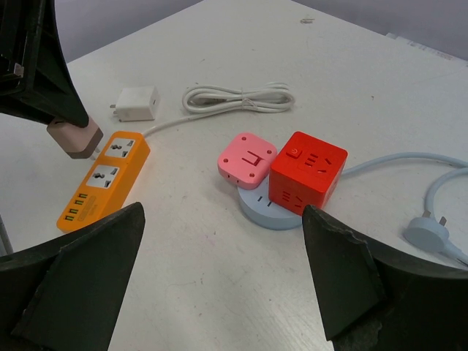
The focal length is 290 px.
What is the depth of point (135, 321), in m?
0.29
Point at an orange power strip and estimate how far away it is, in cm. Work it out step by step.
Pixel: (101, 194)
Edges: (88, 173), (126, 198)
Size in pixels = √((126 - 88)² + (198 - 173)²) = 45 px
Actual size ≈ 5.8 cm
Distance from the camera = focal length × actual size / size in pixels = 290 × 5.8 / 45 = 37.4 cm
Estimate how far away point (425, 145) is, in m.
0.39
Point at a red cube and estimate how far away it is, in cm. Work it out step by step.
Pixel: (308, 166)
Edges: (289, 209), (318, 138)
Size in pixels = √((318 - 289)² + (209 - 138)²) = 77 px
Actual size ≈ 7.9 cm
Distance from the camera = focal length × actual size / size in pixels = 290 × 7.9 / 77 = 29.8 cm
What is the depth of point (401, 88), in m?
0.46
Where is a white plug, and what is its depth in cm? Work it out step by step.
Pixel: (137, 104)
Edges: (110, 105), (158, 102)
Size in pixels = √((158 - 110)² + (105 - 102)²) = 48 px
Actual size ≈ 7.6 cm
Distance from the camera = focal length × actual size / size in pixels = 290 × 7.6 / 48 = 45.9 cm
